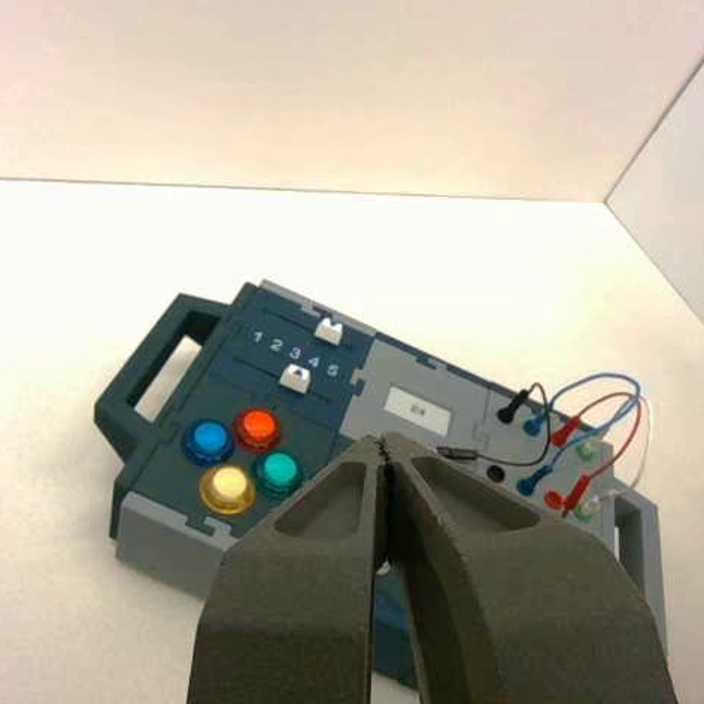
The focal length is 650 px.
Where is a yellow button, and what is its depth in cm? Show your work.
Location: (227, 494)
Opposite edges: (200, 489), (254, 489)
Apparent span = 254 - 200 = 54 px
Real span ≈ 3.1 cm
Distance from the camera = focal length · real span / apparent span = 650 · 3.1 / 54 = 37.3 cm
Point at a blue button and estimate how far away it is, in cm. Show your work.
Location: (206, 442)
Opposite edges: (185, 453), (228, 432)
Apparent span = √((228 - 185)² + (453 - 432)²) = 48 px
Real span ≈ 2.9 cm
Distance from the camera = focal length · real span / apparent span = 650 · 2.9 / 48 = 39.3 cm
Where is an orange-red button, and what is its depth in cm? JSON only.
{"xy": [254, 424], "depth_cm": 41.3}
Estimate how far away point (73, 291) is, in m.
0.558
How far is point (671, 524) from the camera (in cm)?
59.4
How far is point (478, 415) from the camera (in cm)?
48.8
